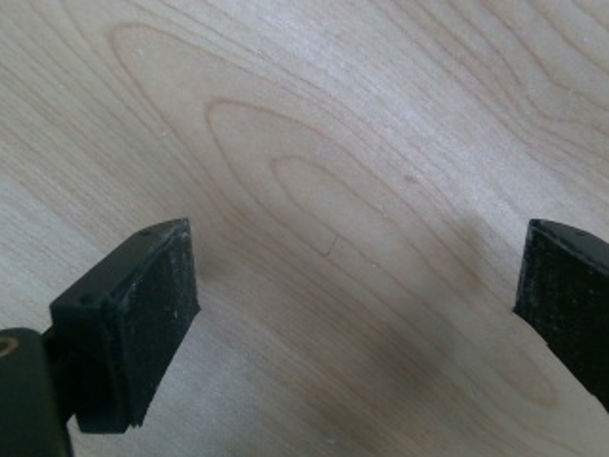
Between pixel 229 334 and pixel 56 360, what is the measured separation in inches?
2.05

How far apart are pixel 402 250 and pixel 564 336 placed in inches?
1.72

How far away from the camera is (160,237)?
8.0cm

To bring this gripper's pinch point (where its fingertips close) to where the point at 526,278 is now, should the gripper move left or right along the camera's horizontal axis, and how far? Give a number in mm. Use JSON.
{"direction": "right", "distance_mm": 32}

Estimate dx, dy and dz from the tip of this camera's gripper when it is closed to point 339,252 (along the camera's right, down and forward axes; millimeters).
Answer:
(-7, 0, -1)

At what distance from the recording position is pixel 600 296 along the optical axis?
6.7 centimetres

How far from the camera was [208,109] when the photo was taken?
106 millimetres

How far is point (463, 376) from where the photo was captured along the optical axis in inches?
4.50

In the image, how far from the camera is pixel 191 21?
4.10 inches

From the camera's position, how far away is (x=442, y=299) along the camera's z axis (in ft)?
0.366

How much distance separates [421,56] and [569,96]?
42 mm

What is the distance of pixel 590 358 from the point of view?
0.070 m

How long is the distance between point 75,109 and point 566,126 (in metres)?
0.127

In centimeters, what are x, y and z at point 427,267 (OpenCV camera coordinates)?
(3.4, 1.1, 11.1)

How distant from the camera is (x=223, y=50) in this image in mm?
105

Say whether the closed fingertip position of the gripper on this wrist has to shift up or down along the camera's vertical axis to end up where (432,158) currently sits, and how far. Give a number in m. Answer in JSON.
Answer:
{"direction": "up", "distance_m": 0.025}

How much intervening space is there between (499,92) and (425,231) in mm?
41

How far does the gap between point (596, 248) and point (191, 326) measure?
96mm

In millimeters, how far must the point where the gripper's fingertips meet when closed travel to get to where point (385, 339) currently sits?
25

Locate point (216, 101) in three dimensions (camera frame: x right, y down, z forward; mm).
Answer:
(-22, -32, 106)

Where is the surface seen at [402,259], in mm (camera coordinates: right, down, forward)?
(27, 8, 110)

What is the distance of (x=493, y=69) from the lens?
0.104 meters
